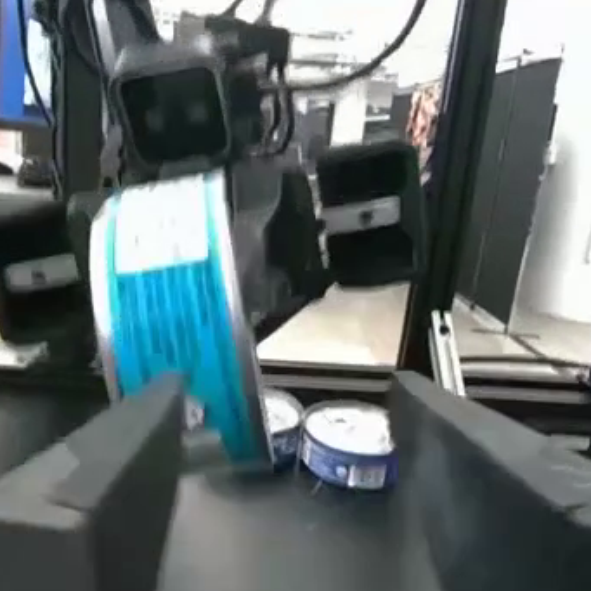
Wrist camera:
Q1. Which direction and how far sideways to align the fingertips with the can at (181, 318)? A rough figure will do. Reply in plain English.
A1. The arm's lateral step to align the jaws with the can at (181, 318) is 2cm left.

Q2. What depth would a depth sensor at the camera report for the can at (181, 318)? A rough figure will do. Reply in plain English.
A2. From the viewpoint of this photo, the can at (181, 318) is 13cm away.

